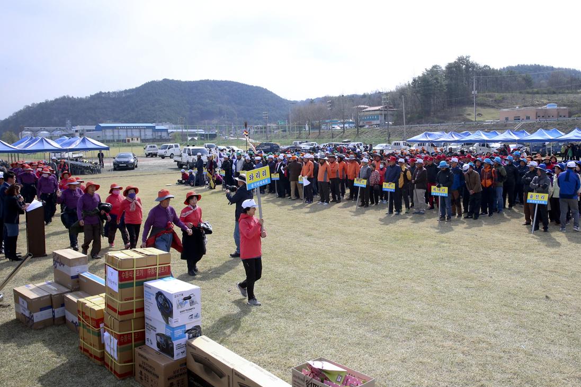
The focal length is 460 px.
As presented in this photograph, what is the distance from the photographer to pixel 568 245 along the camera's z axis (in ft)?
36.7

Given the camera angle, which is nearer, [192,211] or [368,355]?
[368,355]

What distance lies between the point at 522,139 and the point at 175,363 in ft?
106

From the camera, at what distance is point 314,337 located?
6405 mm

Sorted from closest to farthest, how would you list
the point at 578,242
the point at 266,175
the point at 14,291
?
the point at 14,291, the point at 266,175, the point at 578,242

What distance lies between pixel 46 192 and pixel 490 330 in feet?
44.4

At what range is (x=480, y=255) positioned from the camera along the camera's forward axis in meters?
10.5

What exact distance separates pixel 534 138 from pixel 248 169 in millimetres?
21132

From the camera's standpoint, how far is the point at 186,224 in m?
9.23

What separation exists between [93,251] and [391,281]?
6.91 meters

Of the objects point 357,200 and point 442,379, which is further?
point 357,200

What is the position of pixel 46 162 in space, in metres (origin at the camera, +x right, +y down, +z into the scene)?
(-19.09, -2.45, 35.76)

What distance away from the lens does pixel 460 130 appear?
68178mm

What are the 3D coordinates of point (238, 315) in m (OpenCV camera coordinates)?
(-0.82, 1.93, 7.26)

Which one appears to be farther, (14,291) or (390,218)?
(390,218)

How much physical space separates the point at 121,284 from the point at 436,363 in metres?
3.84

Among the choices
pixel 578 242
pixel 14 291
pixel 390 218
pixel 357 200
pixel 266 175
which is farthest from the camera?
pixel 357 200

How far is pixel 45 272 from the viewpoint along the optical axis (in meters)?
9.65

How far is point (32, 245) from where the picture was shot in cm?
1050

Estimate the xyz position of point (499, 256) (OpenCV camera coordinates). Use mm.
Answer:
(4668, 1411, 10359)

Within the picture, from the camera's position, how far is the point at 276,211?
1757cm

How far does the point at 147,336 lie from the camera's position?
531 cm

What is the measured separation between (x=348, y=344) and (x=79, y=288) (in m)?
4.26
